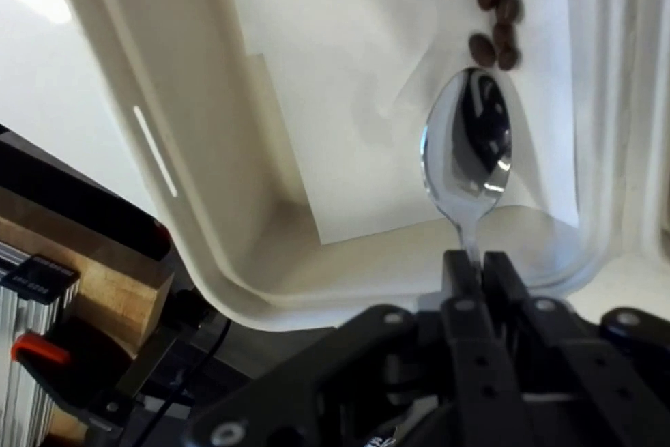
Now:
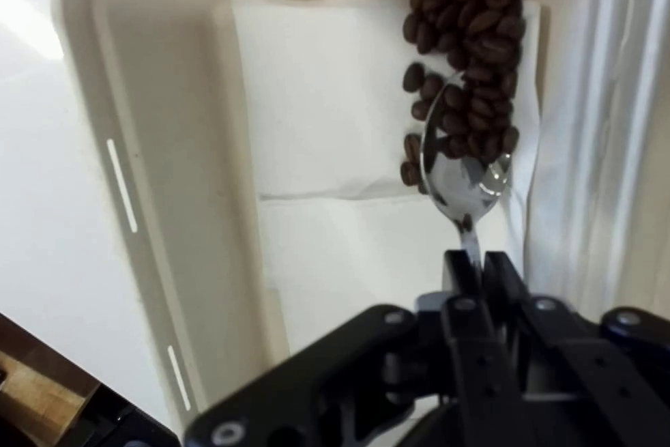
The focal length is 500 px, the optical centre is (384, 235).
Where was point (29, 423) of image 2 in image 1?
[111, 324]
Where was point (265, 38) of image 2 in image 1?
out of view
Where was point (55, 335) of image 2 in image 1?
[89, 159]
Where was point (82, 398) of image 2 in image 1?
[154, 291]
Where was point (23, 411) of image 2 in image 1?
[103, 313]
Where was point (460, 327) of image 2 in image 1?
on the gripper
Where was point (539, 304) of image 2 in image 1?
on the gripper
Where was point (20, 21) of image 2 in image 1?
out of view
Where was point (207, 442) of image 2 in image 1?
on the gripper
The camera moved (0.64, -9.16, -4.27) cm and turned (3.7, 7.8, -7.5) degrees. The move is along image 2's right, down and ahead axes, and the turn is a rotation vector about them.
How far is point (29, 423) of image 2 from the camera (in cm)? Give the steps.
Match in image 1: (111, 324)
Lens distortion: small
Corrected for the turn = (111, 324) rotated by (-3.7, -7.8, 7.5) degrees = (-2, 322)
Disparity in y = 322 − 423 = -101 px
Pixels from centre = 322 − 235 = 87 px
Depth = (focal length × move down − pixels from centre × move ahead) ÷ disparity = (500 × (-9.16) − 87 × (-4.27)) ÷ (-101) = (-4580 − (-371.49)) ÷ (-101) = -4208.51 ÷ (-101) = 41.7 cm
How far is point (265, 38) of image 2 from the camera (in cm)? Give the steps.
Match in image 1: out of view, so can't triangulate
Depth by eye ≈ 18.3 cm
